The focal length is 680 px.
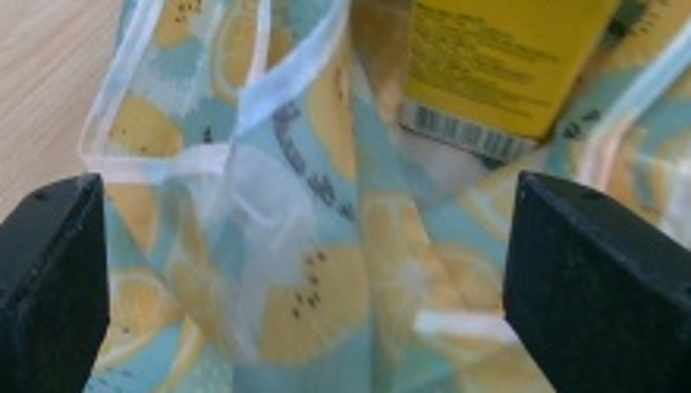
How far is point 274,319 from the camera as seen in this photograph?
13.8 centimetres

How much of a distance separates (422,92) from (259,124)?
6.7cm

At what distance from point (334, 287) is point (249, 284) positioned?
1.7 centimetres

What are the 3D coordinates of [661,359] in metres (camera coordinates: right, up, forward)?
(0.031, -0.016, 0.074)

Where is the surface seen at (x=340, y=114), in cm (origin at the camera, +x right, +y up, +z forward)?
(-0.1, 1.7, 14.1)

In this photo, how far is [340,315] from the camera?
0.450 ft

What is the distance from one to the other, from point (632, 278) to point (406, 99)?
127 millimetres

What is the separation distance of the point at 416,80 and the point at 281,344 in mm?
84

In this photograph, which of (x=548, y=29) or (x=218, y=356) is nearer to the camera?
(x=548, y=29)

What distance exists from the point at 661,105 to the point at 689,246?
0.037 meters

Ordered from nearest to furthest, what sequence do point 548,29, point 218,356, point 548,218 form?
point 548,218 → point 548,29 → point 218,356

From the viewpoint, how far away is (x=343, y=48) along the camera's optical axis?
5.73 inches

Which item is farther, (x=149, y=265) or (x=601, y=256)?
(x=149, y=265)

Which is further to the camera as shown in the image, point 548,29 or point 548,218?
point 548,29

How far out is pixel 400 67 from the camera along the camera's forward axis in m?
0.228

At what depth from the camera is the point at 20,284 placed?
0.067 m

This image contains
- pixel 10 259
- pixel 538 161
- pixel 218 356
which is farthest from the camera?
pixel 538 161

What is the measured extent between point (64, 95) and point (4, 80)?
2.6 cm

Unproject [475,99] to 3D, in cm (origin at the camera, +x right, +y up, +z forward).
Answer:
(3.3, 2.5, 18.4)

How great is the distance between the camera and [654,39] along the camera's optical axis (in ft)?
0.630

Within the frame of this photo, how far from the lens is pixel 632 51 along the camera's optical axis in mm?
193

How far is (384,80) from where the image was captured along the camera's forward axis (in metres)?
0.227

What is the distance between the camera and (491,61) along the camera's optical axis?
0.165 meters
